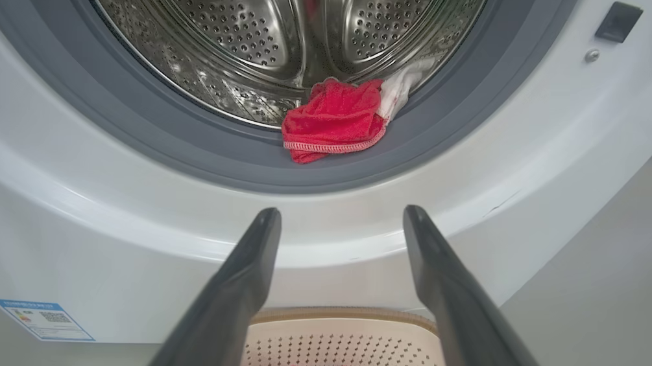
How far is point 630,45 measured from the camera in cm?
19.3

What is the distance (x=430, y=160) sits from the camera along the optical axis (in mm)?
257

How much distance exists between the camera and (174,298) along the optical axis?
0.334 m

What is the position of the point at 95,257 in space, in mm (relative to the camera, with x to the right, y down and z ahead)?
(-202, 66, 281)

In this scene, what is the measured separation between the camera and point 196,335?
0.207ft

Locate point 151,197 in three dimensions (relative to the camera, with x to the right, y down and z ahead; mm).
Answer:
(-142, 12, 262)

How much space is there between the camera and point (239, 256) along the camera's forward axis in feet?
0.275

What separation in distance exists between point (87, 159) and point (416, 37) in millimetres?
481

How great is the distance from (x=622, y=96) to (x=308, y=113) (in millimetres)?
235

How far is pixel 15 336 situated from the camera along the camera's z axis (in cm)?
42.0

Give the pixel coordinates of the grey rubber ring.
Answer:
(331, 175)

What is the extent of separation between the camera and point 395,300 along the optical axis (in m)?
0.368

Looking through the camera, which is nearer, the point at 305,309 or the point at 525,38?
the point at 525,38

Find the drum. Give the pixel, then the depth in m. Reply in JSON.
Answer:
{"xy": [342, 215], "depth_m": 0.291}

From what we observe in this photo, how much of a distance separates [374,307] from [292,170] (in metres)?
0.215

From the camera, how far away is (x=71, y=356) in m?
0.418

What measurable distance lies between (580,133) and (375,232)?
187mm

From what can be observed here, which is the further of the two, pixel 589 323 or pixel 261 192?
pixel 589 323

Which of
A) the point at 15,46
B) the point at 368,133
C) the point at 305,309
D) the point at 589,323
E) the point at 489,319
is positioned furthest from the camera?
the point at 589,323
